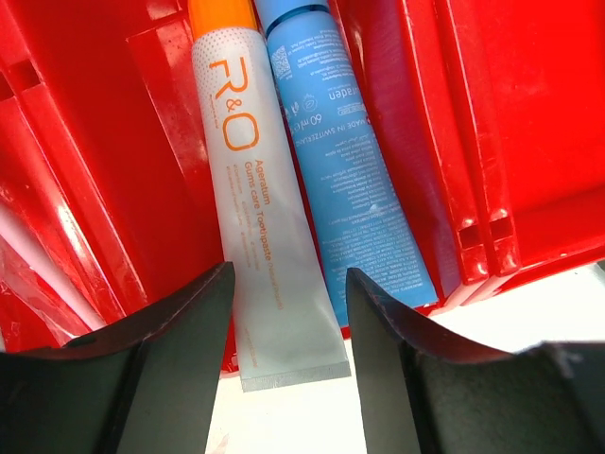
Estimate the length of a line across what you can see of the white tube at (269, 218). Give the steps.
Real span ≈ 14.6 cm
Edges: (237, 27), (297, 383)
Span in pixels = √((297 − 237)² + (383 − 27)²) = 361 px
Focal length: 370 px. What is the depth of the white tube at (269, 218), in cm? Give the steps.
Depth = focal length × real span ÷ span in pixels = 370 × 14.6 ÷ 361 = 15.0 cm
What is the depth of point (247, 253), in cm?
15.0
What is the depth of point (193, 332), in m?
0.099
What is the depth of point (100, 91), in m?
0.129
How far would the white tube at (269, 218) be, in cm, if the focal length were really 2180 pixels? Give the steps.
Depth = focal length × real span ÷ span in pixels = 2180 × 14.6 ÷ 361 = 88.2 cm
